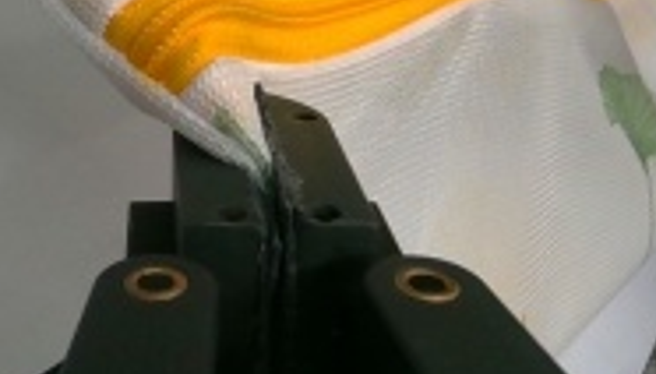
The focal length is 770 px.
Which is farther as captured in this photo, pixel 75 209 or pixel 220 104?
pixel 75 209

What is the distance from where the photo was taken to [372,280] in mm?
76

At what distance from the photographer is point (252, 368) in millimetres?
85

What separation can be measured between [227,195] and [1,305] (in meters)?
0.062

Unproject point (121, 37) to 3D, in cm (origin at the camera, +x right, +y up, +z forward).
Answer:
(-2.7, 2.0, 9.7)

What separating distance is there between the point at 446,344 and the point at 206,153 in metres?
0.042

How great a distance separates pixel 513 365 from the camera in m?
0.066

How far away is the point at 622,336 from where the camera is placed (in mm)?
263

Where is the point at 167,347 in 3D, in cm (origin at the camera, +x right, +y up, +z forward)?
(-1.3, -1.3, 6.3)

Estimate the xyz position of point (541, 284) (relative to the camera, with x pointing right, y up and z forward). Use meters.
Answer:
(0.056, -0.026, 0.226)

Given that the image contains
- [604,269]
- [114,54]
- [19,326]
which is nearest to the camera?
[114,54]

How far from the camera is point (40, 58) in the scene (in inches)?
6.09

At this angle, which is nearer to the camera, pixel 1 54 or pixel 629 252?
pixel 1 54

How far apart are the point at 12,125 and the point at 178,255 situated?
7.9cm

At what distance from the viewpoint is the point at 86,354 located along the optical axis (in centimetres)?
6.1

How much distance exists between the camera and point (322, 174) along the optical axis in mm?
92

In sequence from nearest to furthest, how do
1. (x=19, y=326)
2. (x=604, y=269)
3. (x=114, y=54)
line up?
(x=114, y=54) < (x=19, y=326) < (x=604, y=269)

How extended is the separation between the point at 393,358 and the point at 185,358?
1.8cm

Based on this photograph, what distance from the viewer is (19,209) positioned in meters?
0.137

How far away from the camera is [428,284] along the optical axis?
78 mm

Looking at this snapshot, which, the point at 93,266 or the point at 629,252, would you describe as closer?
the point at 93,266

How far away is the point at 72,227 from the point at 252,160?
0.062 metres
